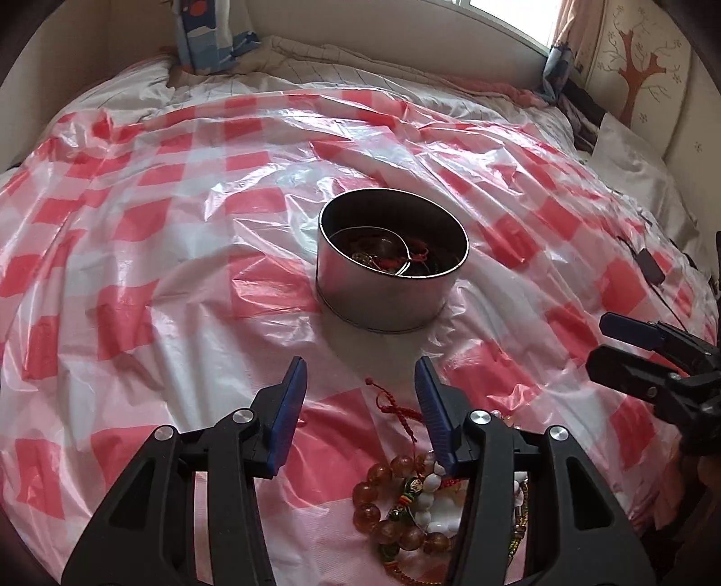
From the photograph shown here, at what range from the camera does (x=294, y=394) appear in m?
0.097

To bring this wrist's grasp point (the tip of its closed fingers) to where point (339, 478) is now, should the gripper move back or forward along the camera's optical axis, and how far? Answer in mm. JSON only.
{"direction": "back", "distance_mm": 22}

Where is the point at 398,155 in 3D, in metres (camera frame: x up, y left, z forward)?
(0.164, -0.048, 0.300)

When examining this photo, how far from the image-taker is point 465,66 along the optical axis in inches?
30.93

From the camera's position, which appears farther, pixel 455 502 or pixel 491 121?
pixel 491 121

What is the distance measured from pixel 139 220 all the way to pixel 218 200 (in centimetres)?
8.2

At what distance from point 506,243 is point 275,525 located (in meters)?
0.270

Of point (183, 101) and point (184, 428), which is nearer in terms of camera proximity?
point (184, 428)

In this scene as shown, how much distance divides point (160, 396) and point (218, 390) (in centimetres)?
3.7

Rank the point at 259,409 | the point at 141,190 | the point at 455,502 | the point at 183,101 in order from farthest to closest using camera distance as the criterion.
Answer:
the point at 183,101, the point at 141,190, the point at 455,502, the point at 259,409

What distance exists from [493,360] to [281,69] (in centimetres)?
96.0

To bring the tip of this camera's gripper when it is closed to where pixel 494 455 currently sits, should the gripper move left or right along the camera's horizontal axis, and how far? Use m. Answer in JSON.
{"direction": "right", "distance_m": 0.036}

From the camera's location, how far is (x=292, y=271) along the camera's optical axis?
7.36 inches

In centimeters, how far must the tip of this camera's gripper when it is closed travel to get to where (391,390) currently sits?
3.1

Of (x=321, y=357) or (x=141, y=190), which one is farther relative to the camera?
(x=141, y=190)

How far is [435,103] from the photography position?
586 mm

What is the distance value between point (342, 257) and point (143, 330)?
0.130 m

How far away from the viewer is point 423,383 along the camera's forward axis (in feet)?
0.333

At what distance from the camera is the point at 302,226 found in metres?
0.222

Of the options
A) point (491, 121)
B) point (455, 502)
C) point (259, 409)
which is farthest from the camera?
point (491, 121)

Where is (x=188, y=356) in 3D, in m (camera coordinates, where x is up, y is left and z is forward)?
(-0.035, 0.094, 0.131)

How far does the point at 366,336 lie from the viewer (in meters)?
0.168

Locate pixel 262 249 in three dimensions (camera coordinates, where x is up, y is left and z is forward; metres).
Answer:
(0.032, 0.069, 0.190)

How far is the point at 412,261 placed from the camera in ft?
0.625

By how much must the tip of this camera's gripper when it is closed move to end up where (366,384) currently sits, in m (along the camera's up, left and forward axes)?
(-0.015, -0.005, 0.016)

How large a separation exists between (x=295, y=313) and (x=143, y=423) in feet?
0.374

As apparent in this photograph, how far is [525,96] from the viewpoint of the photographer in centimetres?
80.6
